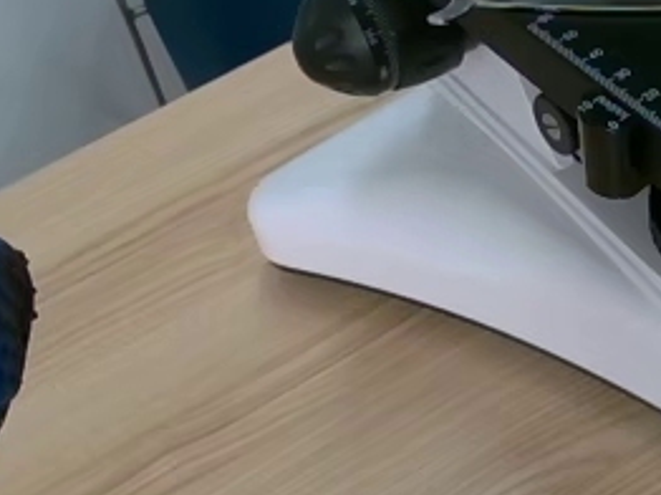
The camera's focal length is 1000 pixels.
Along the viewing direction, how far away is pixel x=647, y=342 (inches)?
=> 12.9 inches
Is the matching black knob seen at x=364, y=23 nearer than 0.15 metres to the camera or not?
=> no
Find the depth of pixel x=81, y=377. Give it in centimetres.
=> 44.7 centimetres
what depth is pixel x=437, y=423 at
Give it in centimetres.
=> 38.7 centimetres
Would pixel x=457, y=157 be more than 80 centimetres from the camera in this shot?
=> no
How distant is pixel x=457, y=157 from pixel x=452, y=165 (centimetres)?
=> 0.4 centimetres
